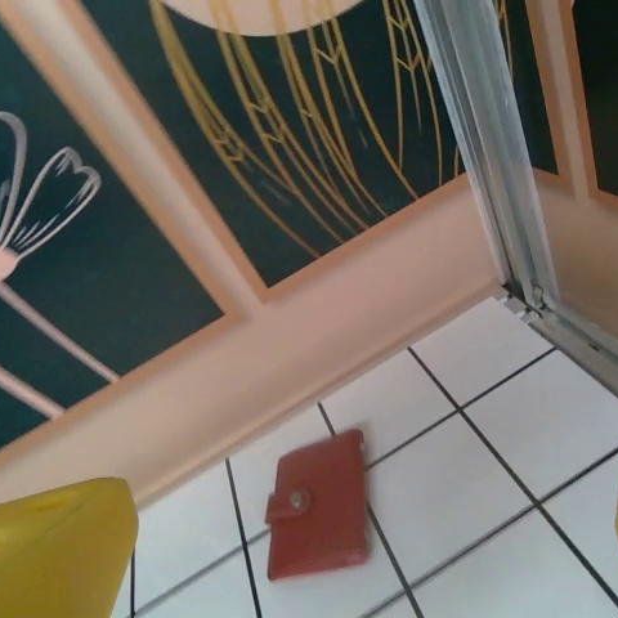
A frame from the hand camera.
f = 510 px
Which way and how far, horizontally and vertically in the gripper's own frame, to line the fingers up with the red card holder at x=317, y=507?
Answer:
left 0.038 m; down 0.226 m
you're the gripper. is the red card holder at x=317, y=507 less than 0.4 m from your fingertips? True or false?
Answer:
true
